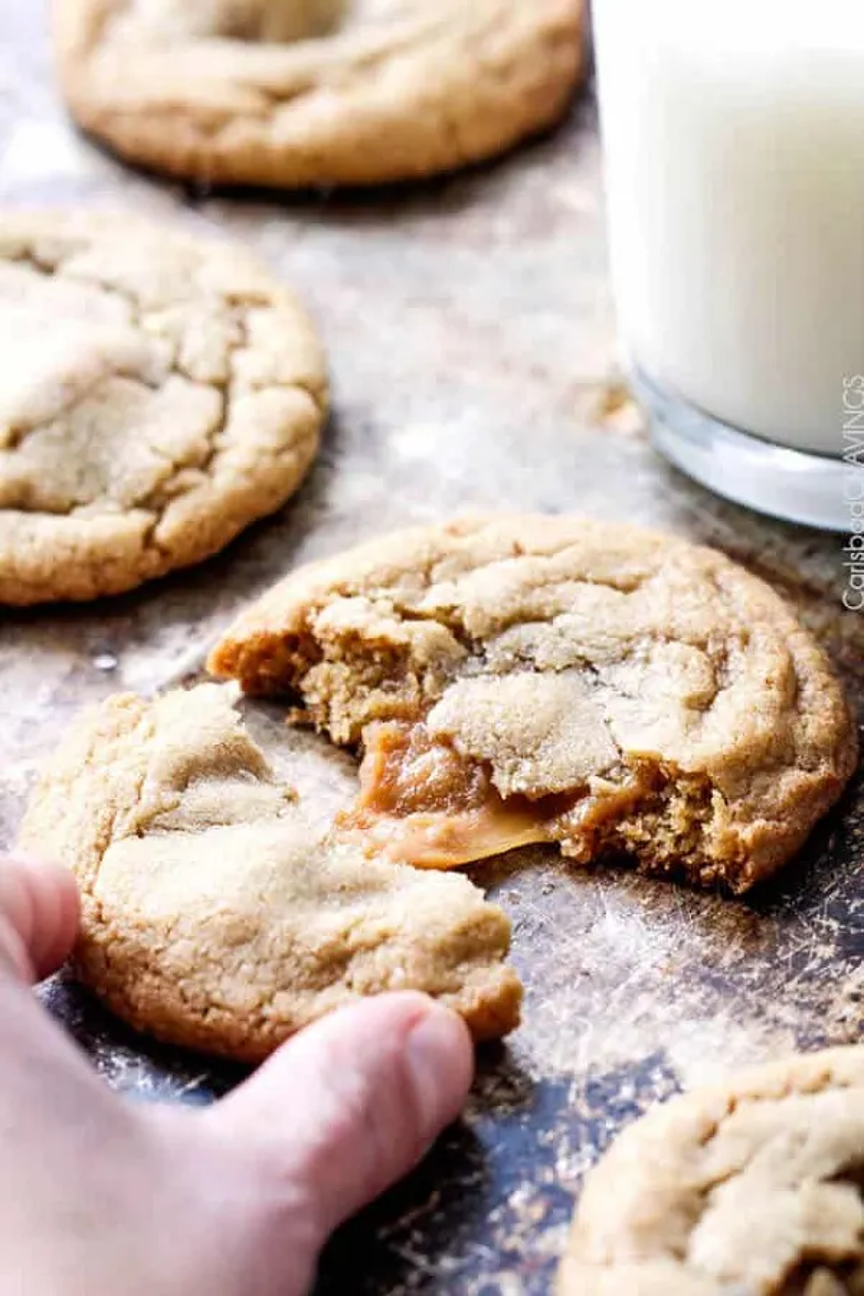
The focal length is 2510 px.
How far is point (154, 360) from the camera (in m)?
0.439
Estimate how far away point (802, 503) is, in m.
0.416
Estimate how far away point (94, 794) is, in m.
0.362
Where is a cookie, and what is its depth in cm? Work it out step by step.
Location: (241, 887)
Endpoints: (42, 784), (513, 1026)
Apparent size = √((513 - 42)² + (1026 - 784)²) = 530 px
Actual size ≈ 7.3 cm
Depth = focal length × actual size / apparent size = 2510 × 7.3 / 530 = 34.6 cm
